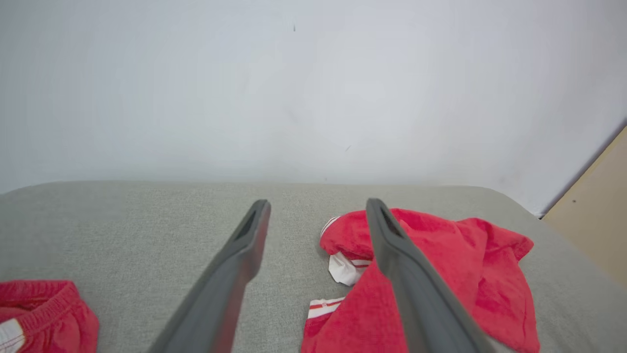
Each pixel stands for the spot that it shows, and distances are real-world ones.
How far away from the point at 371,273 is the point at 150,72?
464 mm

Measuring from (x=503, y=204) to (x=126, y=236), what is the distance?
76.3 centimetres

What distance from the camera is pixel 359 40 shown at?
0.48 m

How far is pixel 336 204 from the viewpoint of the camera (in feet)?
1.33

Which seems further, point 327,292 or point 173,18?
point 173,18

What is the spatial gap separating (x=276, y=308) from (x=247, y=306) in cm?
2.7

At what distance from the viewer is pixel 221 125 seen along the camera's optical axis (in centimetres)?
49.4

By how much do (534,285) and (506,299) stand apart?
11.8 centimetres

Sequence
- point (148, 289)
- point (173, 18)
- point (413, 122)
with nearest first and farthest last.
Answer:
point (148, 289), point (173, 18), point (413, 122)

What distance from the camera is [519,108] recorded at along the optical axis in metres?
0.72

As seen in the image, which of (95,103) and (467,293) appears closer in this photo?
(467,293)

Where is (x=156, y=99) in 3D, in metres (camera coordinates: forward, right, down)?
(0.433, -0.285, -0.127)

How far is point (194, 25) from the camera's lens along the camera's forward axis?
15.36 inches

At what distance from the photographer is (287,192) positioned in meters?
0.41

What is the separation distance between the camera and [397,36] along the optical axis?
497mm

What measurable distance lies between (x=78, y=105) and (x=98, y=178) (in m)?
0.15

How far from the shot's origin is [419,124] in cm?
64.4

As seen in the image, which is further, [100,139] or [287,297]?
[100,139]

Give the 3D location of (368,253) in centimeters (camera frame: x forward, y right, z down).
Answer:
(26.7, 6.0, 9.3)

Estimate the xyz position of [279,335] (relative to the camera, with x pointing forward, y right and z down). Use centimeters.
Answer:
(21.1, -3.0, 14.7)

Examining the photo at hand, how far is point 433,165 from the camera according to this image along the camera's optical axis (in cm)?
75.3

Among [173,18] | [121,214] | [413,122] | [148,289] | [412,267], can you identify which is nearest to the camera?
[412,267]

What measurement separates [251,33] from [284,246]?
36.1cm
